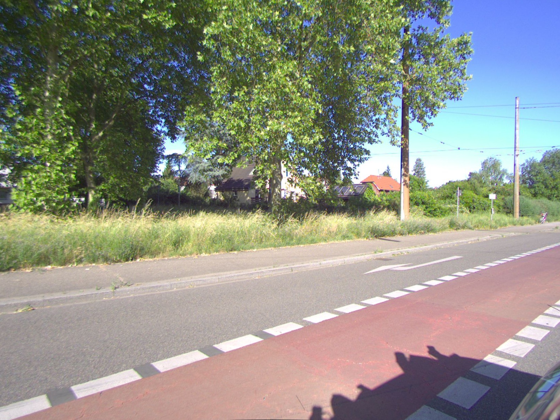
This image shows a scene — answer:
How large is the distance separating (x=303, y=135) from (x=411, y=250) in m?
5.27

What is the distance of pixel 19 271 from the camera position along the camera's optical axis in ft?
22.5

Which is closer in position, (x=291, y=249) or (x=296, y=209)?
(x=291, y=249)

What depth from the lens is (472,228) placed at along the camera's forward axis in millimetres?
20978

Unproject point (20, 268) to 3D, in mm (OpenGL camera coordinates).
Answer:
(-5320, -1162, -7042)

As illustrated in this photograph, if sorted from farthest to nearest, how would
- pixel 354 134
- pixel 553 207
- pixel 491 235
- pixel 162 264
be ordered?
pixel 553 207 > pixel 491 235 > pixel 354 134 > pixel 162 264

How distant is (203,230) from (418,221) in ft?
36.6

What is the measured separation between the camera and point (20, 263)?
7113 millimetres

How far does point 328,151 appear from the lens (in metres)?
18.8

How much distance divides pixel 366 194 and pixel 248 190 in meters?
13.9

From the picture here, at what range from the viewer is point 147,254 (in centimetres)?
864

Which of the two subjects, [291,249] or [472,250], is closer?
[291,249]

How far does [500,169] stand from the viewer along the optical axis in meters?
69.8

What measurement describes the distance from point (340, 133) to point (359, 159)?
5.75 feet

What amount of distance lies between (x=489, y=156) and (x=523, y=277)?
74173 millimetres

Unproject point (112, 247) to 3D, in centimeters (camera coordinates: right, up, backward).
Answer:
(-406, -88, -835)

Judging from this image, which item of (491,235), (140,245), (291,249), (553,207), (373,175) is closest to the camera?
(140,245)

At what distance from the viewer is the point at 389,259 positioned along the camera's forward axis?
10.1 metres

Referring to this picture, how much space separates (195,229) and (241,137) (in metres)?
4.30

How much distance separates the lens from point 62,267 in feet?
23.9

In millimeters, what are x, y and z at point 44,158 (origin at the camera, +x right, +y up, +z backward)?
(-8182, 1711, -11899)

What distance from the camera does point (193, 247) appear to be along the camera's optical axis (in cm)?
946

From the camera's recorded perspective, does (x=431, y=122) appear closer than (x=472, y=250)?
No
